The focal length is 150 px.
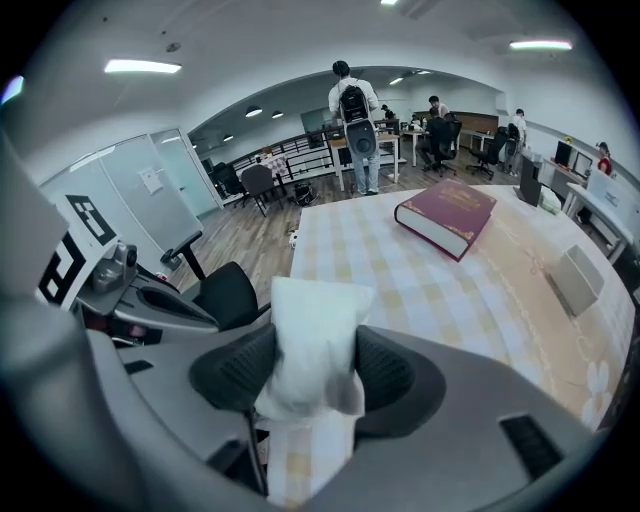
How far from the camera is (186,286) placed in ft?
5.396

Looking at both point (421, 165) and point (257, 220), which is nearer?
point (257, 220)

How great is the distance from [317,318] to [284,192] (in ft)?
10.247

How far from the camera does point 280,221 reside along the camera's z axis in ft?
6.970

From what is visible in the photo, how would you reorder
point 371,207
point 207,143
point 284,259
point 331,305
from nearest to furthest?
point 331,305
point 371,207
point 284,259
point 207,143

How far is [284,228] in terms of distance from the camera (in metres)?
1.961

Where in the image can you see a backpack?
(351, 105)

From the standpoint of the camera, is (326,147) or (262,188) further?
(326,147)

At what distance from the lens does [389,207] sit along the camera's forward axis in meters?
0.408

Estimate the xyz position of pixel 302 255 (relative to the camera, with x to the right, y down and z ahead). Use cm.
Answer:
(-3.8, 0.5, 34.6)

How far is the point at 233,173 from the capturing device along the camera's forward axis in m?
2.866

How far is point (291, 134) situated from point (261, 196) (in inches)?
86.11

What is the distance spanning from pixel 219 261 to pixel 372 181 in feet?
7.893

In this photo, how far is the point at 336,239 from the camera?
35.9 centimetres

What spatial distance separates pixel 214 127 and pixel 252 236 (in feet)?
12.284

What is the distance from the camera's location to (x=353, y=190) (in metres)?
2.302

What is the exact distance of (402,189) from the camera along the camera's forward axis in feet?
6.696

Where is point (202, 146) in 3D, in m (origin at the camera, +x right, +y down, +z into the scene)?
(-3.164, -2.906, 2.989)

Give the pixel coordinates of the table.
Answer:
(578, 277)
